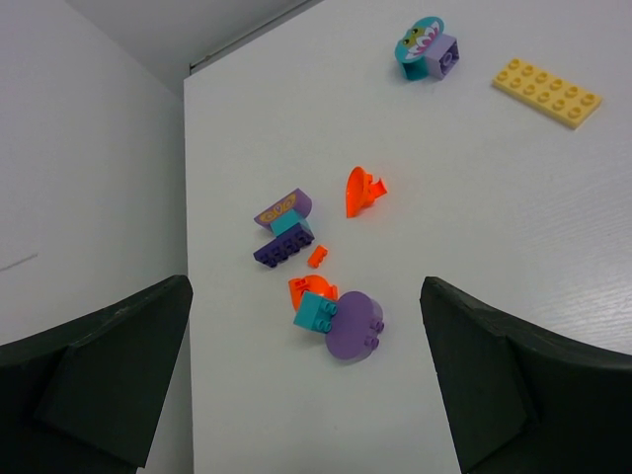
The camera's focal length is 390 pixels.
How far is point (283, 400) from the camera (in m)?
0.396
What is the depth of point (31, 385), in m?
0.069
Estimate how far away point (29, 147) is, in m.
0.440
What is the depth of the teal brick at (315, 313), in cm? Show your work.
True size ≈ 3.0 cm
Endpoints: (310, 330), (321, 297)
Apparent size = √((321 − 310)² + (330 − 297)²) = 35 px
Distance from the camera = focal length × true size ÷ apparent size = 390 × 3.0 ÷ 35 = 33.4 cm
